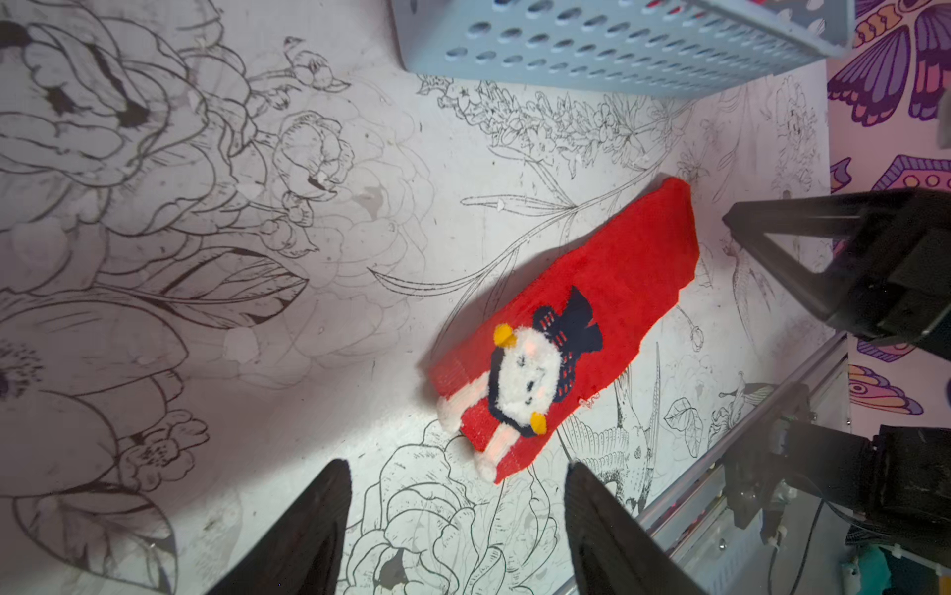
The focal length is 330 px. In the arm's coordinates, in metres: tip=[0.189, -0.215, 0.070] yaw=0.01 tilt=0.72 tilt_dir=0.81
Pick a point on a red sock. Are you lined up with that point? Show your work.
Red sock: pixel (559, 341)
Where the gripper would land if lowered straight down: (387, 416)
Offset right in the image ≈ 0.089 m
Offset up in the image ≈ 0.027 m
Image right, in the arm's axes = (cos(yaw), sin(yaw)) = (cos(0.01), sin(0.01)) = (1.000, 0.010)
Image up, in the arm's axes = (-sin(yaw), cos(yaw)) = (-0.010, 1.000)
Move = offset right * image right + offset up * image up = 0.089 * (1.000, 0.010) + 0.027 * (-0.010, 1.000) = (0.089, 0.028) m
New position = tip + move = (0.189, -0.215) + (0.089, 0.028) = (0.278, -0.187) m
Distance to move = sqrt(0.089^2 + 0.028^2) = 0.093 m
Lined up (within 0.02 m)? 0.093 >= 0.02, so no
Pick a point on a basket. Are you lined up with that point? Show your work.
Basket: pixel (675, 48)
Where the gripper would land if lowered straight down: (387, 416)
Offset right in the image ≈ 0.125 m
Offset up in the image ≈ 0.164 m
Image right, in the arm's axes = (cos(yaw), sin(yaw)) = (cos(0.01), sin(0.01)) = (1.000, 0.010)
Image up, in the arm's axes = (-sin(yaw), cos(yaw)) = (-0.010, 1.000)
Move = offset right * image right + offset up * image up = 0.125 * (1.000, 0.010) + 0.164 * (-0.010, 1.000) = (0.123, 0.165) m
New position = tip + move = (0.189, -0.215) + (0.123, 0.165) = (0.312, -0.050) m
Distance to move = sqrt(0.123^2 + 0.165^2) = 0.206 m
Lined up (within 0.02 m)? 0.206 >= 0.02, so no
